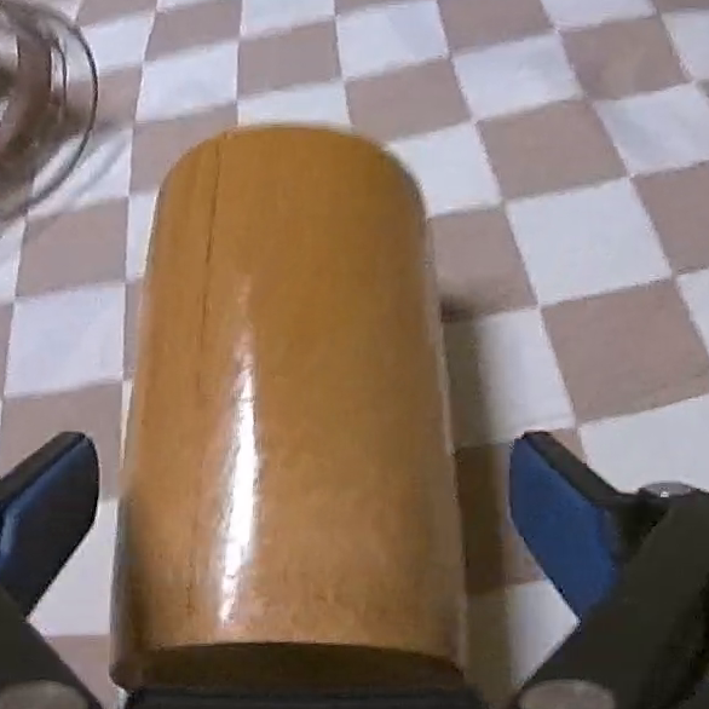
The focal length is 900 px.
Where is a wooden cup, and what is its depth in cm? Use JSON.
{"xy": [288, 517], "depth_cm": 13.0}
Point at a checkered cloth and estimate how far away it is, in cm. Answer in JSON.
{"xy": [685, 277], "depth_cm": 23.6}
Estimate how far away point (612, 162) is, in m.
0.270
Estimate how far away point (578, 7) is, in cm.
32.4
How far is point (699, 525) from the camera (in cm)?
8.5
